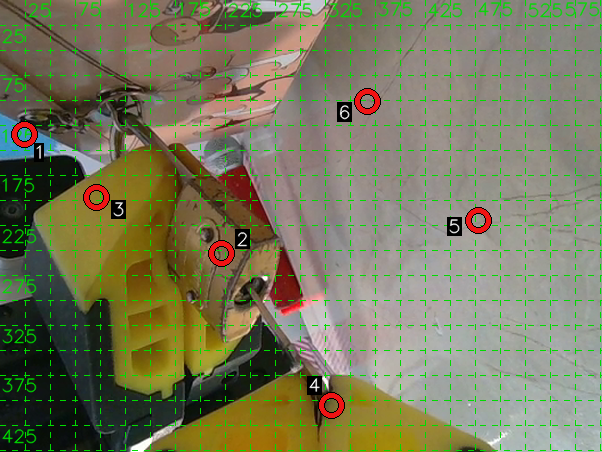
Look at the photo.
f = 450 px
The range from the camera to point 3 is 10.9 cm.
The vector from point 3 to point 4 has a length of 7.4 cm.
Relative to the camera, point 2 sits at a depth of 10.0 cm.
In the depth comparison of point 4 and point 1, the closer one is point 4.
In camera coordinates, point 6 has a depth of 16.6 cm.
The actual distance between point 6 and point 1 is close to 69.3 cm.
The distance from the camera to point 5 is 12.5 cm.
